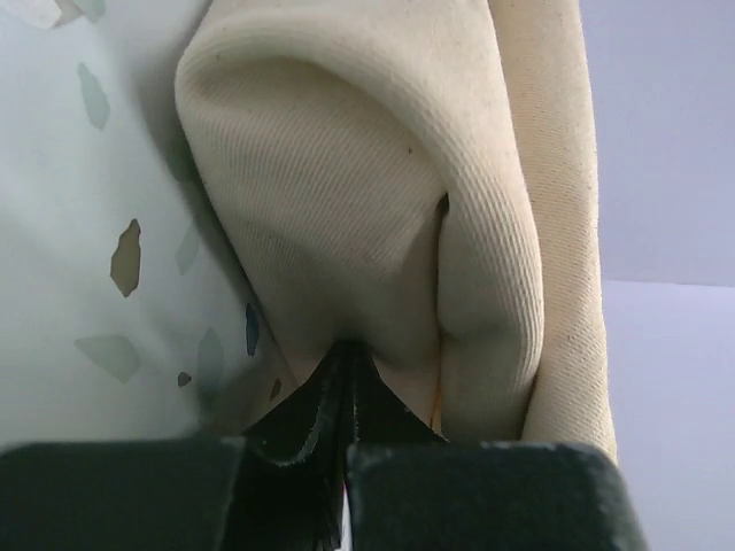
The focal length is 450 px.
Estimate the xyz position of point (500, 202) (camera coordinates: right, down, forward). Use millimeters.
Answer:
(23, -14, 83)

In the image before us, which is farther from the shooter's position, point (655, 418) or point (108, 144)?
point (655, 418)

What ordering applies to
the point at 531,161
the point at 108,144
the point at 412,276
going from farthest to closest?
1. the point at 531,161
2. the point at 412,276
3. the point at 108,144

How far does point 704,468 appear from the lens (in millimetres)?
659

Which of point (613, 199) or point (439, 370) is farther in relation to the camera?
point (613, 199)

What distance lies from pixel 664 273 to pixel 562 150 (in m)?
0.844

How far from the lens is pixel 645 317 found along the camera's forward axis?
0.811m

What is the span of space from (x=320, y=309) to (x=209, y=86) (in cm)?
5.7

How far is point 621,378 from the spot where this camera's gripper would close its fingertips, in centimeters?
75.0

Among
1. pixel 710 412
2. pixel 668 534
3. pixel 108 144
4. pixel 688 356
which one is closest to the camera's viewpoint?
pixel 108 144

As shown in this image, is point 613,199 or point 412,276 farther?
point 613,199

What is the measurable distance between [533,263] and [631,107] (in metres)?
0.616

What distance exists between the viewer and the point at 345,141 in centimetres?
8.3

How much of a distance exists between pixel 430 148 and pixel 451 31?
0.028 m

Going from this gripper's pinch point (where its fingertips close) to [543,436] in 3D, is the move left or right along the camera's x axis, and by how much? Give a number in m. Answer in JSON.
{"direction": "right", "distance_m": 0.044}

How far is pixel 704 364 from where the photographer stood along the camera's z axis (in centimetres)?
75.0

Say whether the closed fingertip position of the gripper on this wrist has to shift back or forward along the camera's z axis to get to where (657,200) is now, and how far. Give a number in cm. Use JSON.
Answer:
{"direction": "forward", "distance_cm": 54.1}

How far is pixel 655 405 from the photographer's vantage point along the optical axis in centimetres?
71.8

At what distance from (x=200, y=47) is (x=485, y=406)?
0.098 m

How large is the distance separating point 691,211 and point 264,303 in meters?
0.787

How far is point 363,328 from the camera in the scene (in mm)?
118

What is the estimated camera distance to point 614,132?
611 millimetres

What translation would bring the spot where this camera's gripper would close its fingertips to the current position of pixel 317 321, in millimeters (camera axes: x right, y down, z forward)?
(-7, -13, -28)

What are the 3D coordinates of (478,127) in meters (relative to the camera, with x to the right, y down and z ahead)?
(0.019, -0.028, 0.082)

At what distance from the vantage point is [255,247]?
10.1 cm

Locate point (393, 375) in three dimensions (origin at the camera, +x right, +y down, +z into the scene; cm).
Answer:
(0.5, 2.8, 13.0)

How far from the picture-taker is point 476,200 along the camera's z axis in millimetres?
82
